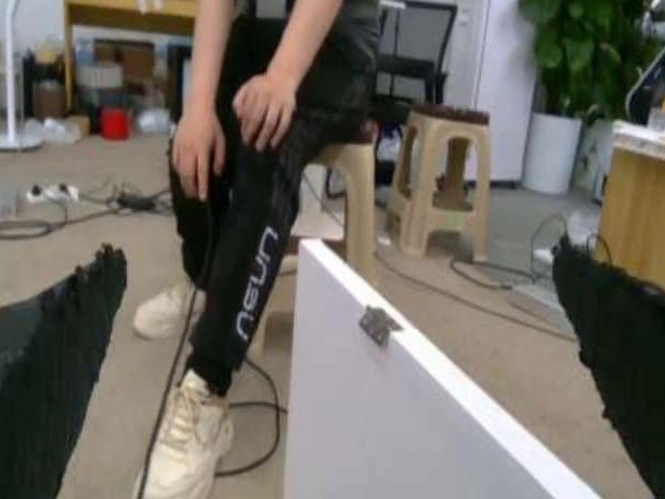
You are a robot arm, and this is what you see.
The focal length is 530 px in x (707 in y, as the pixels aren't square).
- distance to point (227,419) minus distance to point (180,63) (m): -2.9
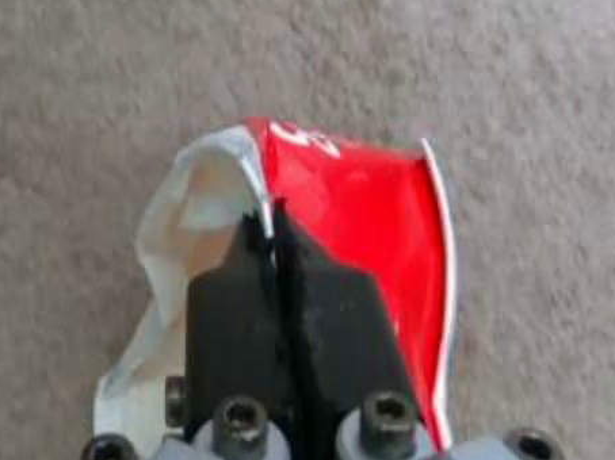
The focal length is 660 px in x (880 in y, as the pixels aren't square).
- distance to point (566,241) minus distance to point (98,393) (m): 0.1
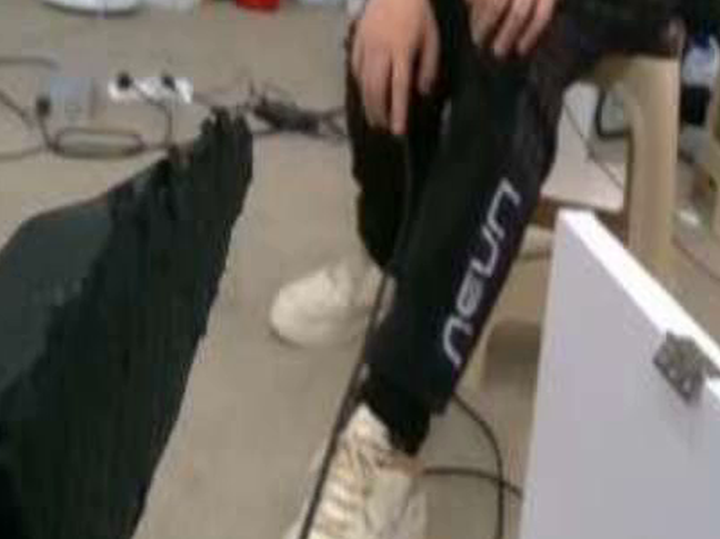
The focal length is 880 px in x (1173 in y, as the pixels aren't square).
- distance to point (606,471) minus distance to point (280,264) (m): -1.1
